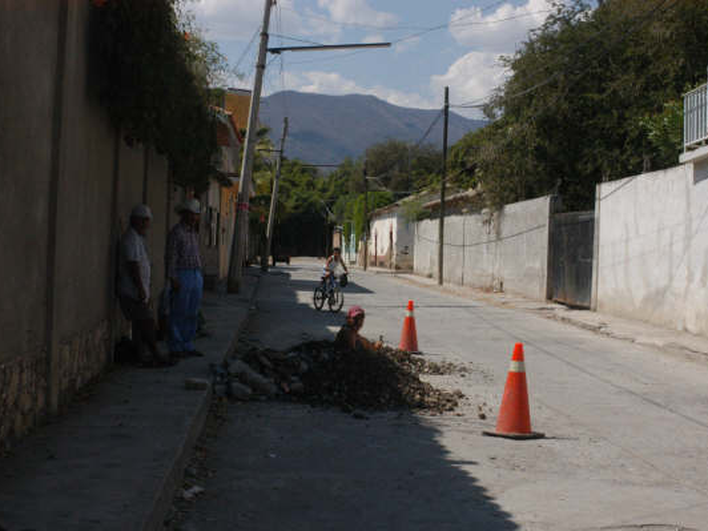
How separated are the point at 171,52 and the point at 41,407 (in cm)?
394

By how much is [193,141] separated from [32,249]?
280 inches

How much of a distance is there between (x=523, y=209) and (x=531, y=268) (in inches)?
94.0

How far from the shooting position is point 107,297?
825 centimetres

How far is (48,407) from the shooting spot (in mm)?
5868

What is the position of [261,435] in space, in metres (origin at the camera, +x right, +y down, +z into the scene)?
(-0.76, 1.39, 6.73)

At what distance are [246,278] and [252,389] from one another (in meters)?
24.6

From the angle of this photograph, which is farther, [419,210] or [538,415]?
[419,210]

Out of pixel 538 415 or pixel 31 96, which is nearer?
pixel 31 96

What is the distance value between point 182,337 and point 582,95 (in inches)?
927

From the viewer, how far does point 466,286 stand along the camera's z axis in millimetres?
35899

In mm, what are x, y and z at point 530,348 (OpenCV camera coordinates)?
(2841, 1330, 13272)

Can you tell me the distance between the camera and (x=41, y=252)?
18.5 feet

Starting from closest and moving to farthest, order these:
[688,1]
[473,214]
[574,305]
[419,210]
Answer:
[574,305]
[688,1]
[473,214]
[419,210]

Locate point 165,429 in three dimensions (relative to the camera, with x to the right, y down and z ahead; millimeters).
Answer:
(-1351, 1174, 5896)

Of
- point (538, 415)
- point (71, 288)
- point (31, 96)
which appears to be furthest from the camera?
point (538, 415)

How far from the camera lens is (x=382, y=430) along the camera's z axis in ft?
23.1

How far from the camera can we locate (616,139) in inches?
1145

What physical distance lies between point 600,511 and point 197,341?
7.21m

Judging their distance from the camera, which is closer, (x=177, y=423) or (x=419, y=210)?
(x=177, y=423)

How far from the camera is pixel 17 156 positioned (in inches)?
195

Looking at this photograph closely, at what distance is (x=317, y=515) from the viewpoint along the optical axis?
4.72 metres

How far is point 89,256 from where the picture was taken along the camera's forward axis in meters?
7.26
